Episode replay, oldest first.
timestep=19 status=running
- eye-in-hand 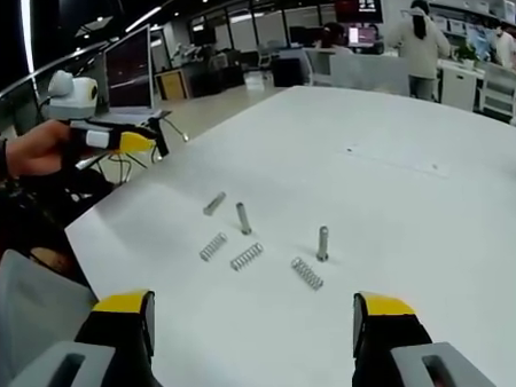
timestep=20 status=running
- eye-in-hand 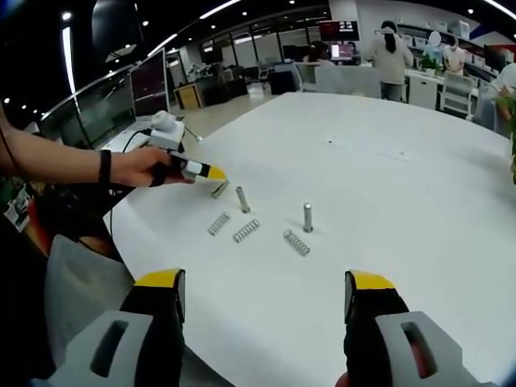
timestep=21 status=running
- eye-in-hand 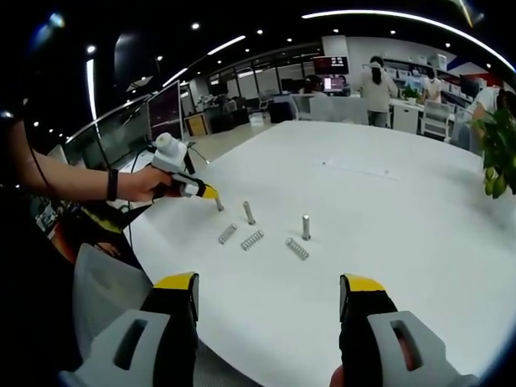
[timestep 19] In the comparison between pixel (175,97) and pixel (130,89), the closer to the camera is pixel (130,89).
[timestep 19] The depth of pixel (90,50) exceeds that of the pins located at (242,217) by 389 centimetres.
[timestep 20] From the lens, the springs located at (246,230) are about 36 centimetres away.
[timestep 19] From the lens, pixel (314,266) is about 32 centimetres away.
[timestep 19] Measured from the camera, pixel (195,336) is 26 centimetres away.
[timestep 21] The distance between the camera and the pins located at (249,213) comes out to 38 centimetres.
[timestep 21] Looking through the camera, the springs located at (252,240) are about 36 centimetres away.
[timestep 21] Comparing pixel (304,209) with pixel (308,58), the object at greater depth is pixel (308,58).
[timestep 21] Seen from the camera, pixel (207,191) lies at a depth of 41 centimetres.
